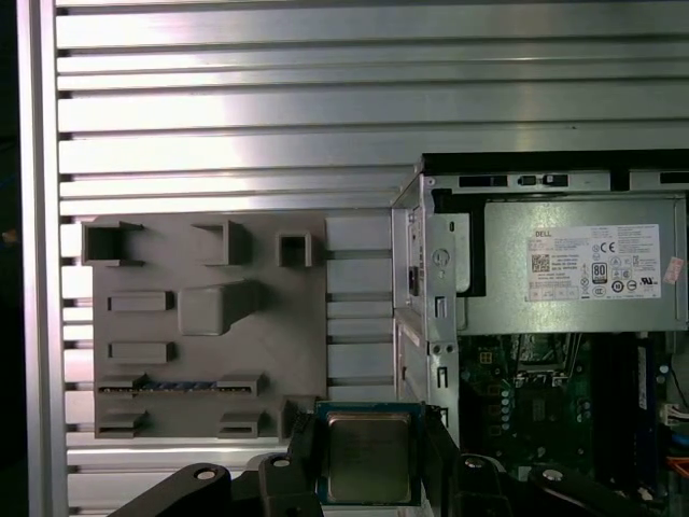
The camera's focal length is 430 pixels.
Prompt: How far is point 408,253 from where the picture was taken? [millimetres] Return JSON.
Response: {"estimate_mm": 386}

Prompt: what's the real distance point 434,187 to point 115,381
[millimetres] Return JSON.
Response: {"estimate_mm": 323}

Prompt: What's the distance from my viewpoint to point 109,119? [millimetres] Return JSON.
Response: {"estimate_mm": 404}

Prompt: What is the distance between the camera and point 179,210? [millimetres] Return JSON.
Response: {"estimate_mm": 403}

